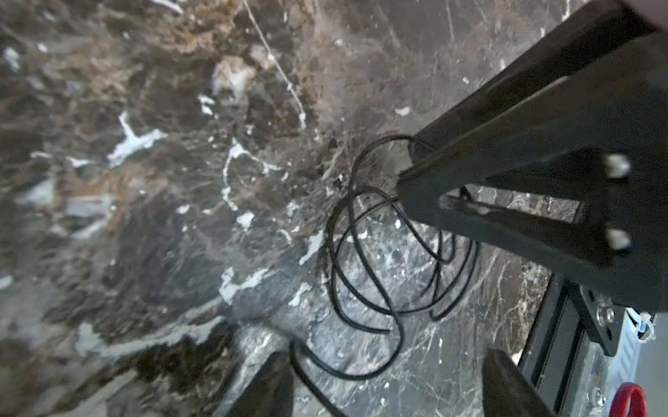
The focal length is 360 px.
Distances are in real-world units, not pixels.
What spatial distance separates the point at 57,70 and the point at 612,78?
13.2 cm

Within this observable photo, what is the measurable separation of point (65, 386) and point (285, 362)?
4.9 cm

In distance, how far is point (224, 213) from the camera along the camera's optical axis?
0.384ft

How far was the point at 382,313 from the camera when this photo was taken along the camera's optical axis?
0.478ft

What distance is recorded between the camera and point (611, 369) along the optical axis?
0.794 feet

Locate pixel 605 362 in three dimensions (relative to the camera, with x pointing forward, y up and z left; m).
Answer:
(0.238, -0.101, -0.191)

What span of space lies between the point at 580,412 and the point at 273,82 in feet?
0.82

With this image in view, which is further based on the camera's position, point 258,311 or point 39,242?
point 258,311

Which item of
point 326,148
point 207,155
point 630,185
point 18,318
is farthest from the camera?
point 326,148

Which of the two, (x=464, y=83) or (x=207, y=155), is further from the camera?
(x=464, y=83)

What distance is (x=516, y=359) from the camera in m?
0.19

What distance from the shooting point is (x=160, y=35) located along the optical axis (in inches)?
4.34

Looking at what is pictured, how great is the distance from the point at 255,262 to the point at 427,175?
60 mm

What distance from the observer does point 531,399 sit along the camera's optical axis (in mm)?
75

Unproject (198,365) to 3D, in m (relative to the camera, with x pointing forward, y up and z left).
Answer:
(0.111, -0.040, 0.036)

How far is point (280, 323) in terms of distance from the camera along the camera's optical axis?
0.408ft

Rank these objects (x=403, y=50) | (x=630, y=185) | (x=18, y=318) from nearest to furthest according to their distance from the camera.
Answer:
1. (x=630, y=185)
2. (x=18, y=318)
3. (x=403, y=50)

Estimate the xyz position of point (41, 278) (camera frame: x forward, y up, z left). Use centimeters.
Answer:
(9.5, -1.4, 6.6)

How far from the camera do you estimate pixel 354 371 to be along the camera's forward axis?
0.14 metres

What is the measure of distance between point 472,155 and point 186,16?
9.6 cm

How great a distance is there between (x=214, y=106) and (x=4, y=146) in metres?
0.05

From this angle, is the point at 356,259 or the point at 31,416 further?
the point at 356,259

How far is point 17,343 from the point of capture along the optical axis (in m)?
0.09
